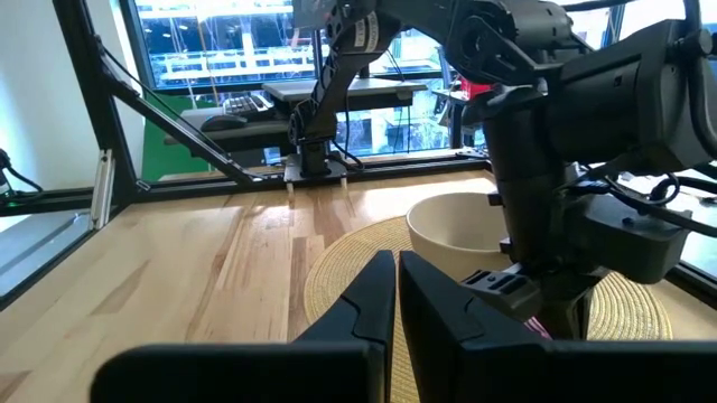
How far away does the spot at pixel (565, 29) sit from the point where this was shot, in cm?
25.2 cm.
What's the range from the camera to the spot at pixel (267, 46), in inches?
124.0 in.
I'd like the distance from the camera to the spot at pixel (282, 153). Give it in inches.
40.8 in.
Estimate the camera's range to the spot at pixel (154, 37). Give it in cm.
298.3 cm.
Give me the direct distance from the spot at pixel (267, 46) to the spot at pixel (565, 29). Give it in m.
3.301 m.
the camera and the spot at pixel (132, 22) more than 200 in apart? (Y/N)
N.
